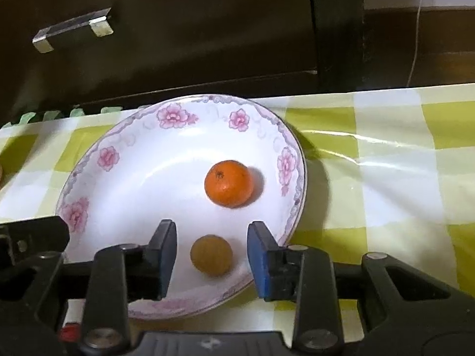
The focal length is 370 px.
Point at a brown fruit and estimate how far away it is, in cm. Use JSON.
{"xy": [211, 254], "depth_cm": 21.3}
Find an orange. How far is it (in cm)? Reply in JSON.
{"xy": [227, 181], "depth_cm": 23.9}
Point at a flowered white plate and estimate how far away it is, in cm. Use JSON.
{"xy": [142, 175], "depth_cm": 29.6}
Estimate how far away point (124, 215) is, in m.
0.274
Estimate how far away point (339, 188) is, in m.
0.243
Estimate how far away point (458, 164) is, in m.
0.214
